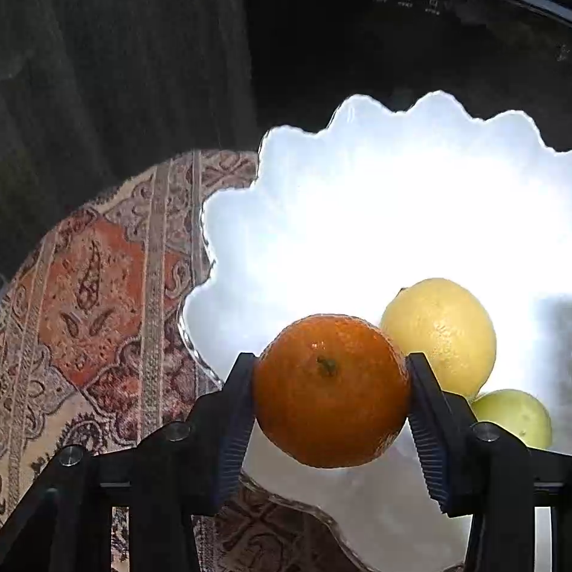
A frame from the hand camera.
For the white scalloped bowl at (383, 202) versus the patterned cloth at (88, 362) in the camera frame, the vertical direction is up.
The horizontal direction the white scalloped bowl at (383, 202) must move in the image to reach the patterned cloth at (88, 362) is left.
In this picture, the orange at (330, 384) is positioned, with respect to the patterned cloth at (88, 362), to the right.
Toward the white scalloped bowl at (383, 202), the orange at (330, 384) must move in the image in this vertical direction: up.
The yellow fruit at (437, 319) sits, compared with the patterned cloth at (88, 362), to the right in the photo.
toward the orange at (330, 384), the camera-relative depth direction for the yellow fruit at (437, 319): closer
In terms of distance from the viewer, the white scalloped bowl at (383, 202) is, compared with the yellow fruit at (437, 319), farther.
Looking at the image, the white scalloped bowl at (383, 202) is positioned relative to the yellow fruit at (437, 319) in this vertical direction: up.
